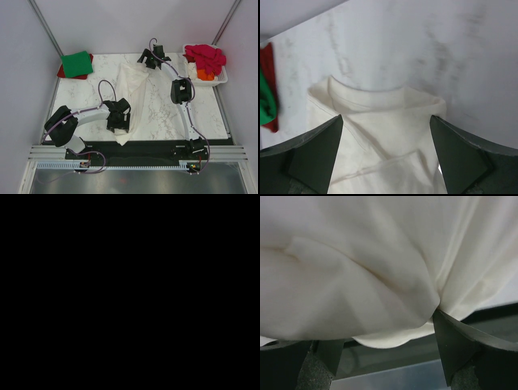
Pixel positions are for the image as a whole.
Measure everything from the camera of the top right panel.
what is the distance from camera to pixel (416, 19) minus the distance to pixel (322, 176) -> 0.046 m
what is distance of pixel (375, 110) to the camera -> 0.199 m
Pixel (339, 129) — depth? -> 0.142 m
How far away does the marble located at (421, 48) sit from the point where this was shot? -> 0.153 m
How much distance separates the camera from pixel (269, 6)? -> 0.253 m
how far away is pixel (388, 101) from the camera in this shot -> 0.185 m
How long would a straight line from the marble located at (421, 48) to pixel (375, 110) be? -> 0.093 m
How much distance separates the camera from pixel (378, 19)? -> 0.179 m
